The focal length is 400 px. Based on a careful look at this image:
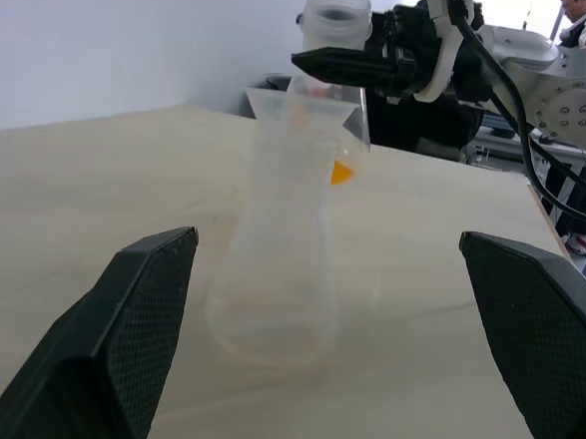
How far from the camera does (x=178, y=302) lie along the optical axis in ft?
0.287

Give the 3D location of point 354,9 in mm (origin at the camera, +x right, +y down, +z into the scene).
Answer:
(39, -134, 248)

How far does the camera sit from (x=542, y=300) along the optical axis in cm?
6.8

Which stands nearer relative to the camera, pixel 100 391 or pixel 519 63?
pixel 100 391

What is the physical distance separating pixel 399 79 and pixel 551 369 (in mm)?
220

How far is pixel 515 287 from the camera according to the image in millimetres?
77

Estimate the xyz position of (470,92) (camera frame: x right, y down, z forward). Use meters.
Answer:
(0.123, -0.089, 0.268)

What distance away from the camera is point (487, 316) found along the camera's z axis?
0.288 ft

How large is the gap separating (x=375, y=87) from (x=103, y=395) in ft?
0.804

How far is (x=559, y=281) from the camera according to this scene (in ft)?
0.220

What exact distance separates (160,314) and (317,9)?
236 millimetres

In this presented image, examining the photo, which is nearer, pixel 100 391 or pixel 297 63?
pixel 100 391

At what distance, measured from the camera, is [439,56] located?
0.811 feet

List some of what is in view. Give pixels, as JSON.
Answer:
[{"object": "funnel", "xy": [279, 106]}]

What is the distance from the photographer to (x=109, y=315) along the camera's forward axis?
61 millimetres

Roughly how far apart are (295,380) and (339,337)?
0.163 ft

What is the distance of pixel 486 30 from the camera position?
0.255m

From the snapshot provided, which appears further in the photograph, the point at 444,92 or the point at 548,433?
the point at 444,92
